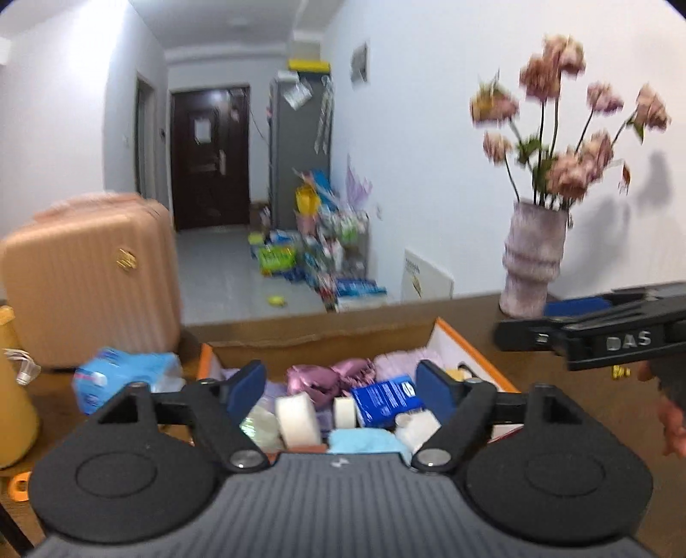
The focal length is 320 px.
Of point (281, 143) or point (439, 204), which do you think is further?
point (281, 143)

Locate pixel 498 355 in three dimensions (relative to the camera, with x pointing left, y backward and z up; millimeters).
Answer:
(-263, -486, -116)

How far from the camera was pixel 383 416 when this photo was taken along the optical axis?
315mm

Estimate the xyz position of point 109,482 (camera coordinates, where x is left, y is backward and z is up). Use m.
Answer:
(0.045, -0.041, -0.038)

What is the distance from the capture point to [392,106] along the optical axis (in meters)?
1.550

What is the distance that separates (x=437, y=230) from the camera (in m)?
1.321

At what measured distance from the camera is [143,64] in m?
2.292

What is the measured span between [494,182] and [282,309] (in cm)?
165.1

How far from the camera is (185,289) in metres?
2.461

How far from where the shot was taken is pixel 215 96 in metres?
3.626

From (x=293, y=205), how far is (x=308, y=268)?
0.706 meters

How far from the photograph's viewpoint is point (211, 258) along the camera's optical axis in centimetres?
321.0

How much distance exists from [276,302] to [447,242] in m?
1.400

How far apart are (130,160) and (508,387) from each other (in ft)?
11.139

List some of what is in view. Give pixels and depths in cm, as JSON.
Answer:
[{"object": "grey cabinet", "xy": [298, 150], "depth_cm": 270.4}, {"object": "tissue pack", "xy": [124, 371], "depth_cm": 31.4}]

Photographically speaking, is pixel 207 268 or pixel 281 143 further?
pixel 207 268

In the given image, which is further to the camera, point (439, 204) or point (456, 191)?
point (439, 204)

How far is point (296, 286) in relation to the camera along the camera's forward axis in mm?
2594
